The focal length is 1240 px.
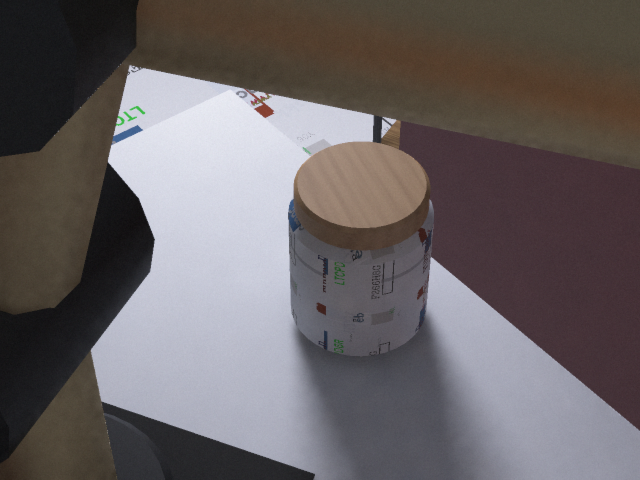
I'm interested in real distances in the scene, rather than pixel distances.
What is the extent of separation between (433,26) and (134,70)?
1640 millimetres

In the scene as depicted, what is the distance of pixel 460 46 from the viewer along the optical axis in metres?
0.294

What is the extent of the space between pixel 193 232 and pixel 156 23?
0.428 meters

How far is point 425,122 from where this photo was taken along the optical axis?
0.322 m

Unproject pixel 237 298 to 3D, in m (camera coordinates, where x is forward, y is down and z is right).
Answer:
(0.682, 0.032, -0.045)

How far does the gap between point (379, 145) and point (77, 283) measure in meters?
0.242

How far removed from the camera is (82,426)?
478 mm

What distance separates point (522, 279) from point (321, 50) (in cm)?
66.6

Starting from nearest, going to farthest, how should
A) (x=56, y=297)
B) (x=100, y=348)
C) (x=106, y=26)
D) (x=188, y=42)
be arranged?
(x=106, y=26), (x=188, y=42), (x=56, y=297), (x=100, y=348)

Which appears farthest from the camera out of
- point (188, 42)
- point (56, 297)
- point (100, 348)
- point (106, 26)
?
point (100, 348)

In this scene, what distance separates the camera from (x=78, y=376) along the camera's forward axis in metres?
0.462

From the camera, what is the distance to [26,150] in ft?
0.989

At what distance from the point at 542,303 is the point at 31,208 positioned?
0.628 meters

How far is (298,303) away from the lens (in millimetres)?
644

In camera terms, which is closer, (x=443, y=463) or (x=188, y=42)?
(x=188, y=42)

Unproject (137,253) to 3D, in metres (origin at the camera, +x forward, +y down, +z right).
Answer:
(0.455, 0.005, -0.067)

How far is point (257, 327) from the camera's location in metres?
0.667

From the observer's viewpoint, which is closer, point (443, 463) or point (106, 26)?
point (106, 26)

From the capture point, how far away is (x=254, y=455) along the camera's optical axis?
606mm

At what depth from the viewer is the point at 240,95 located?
1844 mm

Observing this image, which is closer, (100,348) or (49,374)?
(49,374)

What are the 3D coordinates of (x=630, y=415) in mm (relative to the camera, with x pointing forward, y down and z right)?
(907, 129, 227)

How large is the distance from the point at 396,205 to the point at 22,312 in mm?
238
